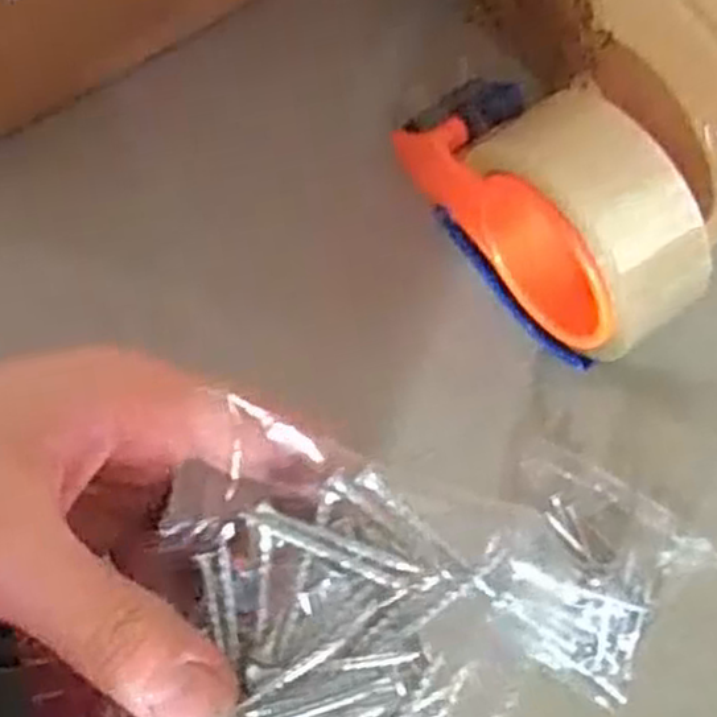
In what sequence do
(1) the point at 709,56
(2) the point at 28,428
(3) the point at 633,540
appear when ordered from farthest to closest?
1. (3) the point at 633,540
2. (1) the point at 709,56
3. (2) the point at 28,428

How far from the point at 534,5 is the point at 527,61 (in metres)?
0.032

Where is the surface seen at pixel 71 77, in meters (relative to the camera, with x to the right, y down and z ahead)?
(-0.128, -0.125, 0.453)

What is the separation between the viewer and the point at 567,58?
0.446m

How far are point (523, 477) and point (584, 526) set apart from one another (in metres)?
0.033

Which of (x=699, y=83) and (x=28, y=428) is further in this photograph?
(x=699, y=83)

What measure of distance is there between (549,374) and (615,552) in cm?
8.9

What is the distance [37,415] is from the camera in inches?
8.60

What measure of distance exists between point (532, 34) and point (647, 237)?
0.122 metres

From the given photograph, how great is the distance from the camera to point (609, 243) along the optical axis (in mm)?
395

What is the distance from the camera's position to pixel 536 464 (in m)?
0.441

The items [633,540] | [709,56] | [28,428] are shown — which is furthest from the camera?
[633,540]

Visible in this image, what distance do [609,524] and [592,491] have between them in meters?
0.015

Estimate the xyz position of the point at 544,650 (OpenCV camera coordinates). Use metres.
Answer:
(0.078, 0.123, 0.423)

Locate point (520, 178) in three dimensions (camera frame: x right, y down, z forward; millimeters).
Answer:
(62, -68, 394)

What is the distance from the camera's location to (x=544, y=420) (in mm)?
460

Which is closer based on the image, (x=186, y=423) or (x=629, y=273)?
(x=186, y=423)

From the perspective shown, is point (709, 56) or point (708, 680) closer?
point (709, 56)

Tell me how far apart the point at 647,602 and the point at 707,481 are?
2.58 inches

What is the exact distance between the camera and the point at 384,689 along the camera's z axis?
0.692 feet

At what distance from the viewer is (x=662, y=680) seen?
1.404 feet

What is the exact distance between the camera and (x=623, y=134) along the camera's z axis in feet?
1.245

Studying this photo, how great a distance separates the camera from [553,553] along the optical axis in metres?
0.424
